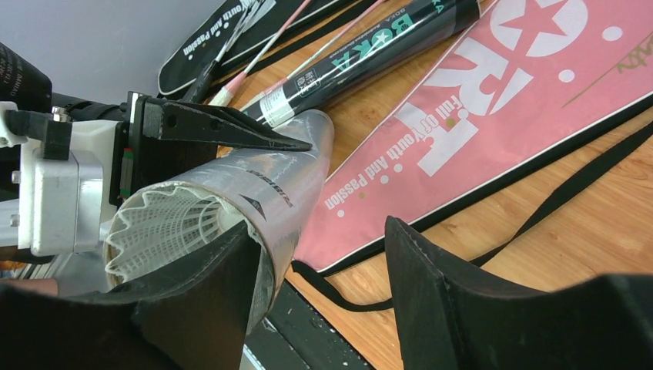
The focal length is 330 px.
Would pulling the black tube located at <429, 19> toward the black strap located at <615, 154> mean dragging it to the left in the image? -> no
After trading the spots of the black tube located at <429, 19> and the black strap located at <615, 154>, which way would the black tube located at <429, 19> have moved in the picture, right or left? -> right
